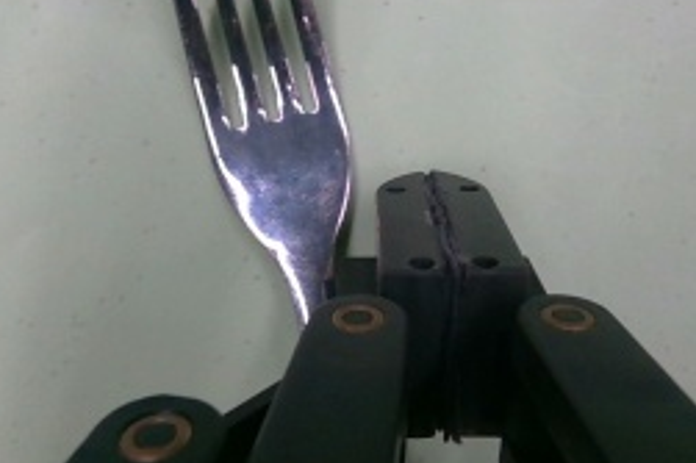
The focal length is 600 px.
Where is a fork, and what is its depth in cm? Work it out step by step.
Position in the image: (275, 140)
Edge pixels: (207, 126), (333, 93)
Span in pixels = √((333 − 207)² + (126 − 93)²) = 130 px
Real span ≈ 2.4 cm
Distance from the camera = focal length × real span ÷ span in pixels = 600 × 2.4 ÷ 130 = 11.1 cm
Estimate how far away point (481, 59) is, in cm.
11.3
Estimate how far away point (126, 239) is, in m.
0.108
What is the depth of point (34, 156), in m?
0.106
